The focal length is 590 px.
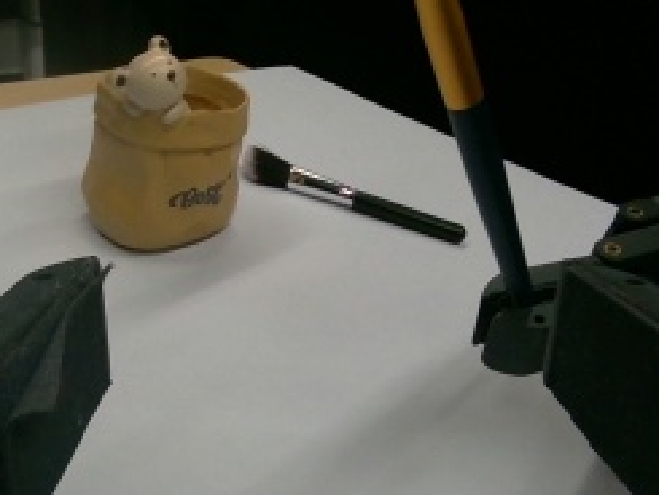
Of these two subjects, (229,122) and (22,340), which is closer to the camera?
(22,340)

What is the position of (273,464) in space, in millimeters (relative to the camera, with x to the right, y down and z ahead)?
(-21, 80, 213)

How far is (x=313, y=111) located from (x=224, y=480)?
389 millimetres

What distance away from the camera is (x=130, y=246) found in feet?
0.959

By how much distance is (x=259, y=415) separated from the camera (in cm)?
23.0

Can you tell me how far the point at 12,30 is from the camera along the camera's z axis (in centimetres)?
152.7

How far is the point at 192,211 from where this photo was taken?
296mm

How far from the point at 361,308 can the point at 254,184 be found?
13.3 centimetres

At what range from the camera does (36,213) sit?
1.008 ft

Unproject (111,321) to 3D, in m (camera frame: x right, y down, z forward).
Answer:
(-0.098, 0.033, 0.254)

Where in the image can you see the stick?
(466, 117)

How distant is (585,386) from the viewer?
9.1cm

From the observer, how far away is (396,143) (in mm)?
508

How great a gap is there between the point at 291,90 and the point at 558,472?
0.429 m

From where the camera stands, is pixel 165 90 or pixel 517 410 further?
pixel 517 410

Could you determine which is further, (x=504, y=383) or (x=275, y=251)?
(x=275, y=251)

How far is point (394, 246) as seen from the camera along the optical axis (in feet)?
1.199

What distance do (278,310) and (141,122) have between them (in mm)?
110
